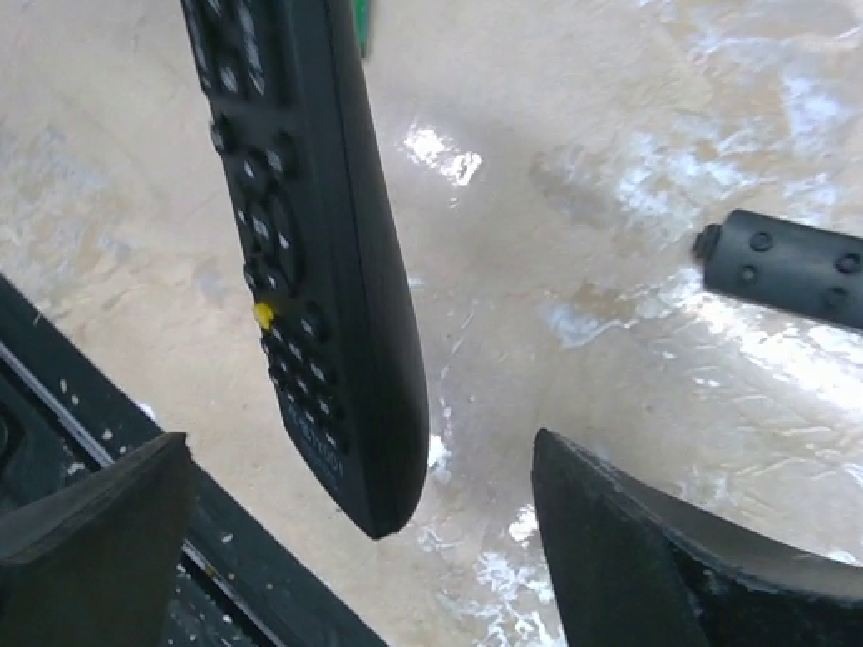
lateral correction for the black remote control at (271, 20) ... left
